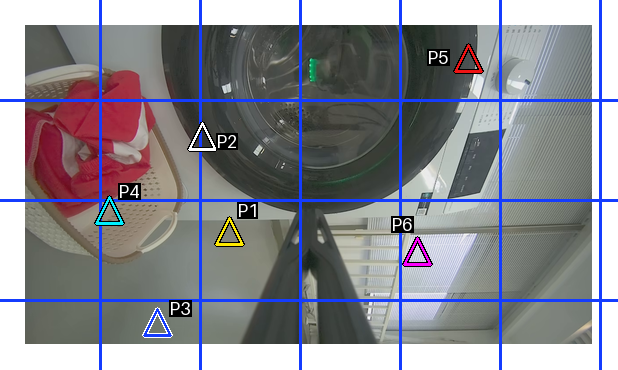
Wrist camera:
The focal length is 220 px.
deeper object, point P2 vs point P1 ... point P1
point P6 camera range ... 71.2 inches
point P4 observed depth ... 18.3 inches
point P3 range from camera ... 23.5 inches
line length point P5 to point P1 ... 41.6 inches
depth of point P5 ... 11.9 inches
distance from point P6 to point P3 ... 71.1 inches
